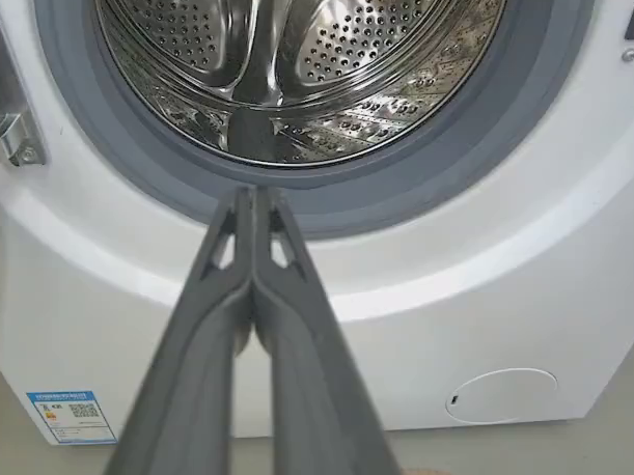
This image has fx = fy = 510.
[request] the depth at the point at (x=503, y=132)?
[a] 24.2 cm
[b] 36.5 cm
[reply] b
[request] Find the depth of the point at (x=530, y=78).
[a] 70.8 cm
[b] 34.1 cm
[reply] b
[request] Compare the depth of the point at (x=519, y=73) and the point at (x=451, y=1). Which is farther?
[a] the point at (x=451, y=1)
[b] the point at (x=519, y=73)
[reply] a
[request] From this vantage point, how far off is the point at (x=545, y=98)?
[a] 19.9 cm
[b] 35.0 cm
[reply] b
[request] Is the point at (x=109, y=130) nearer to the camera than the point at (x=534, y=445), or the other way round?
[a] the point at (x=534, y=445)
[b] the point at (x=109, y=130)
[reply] b
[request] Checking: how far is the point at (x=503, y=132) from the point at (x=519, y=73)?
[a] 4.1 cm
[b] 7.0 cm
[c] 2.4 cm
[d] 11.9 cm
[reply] a
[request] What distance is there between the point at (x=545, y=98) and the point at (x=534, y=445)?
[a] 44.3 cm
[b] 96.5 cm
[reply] a
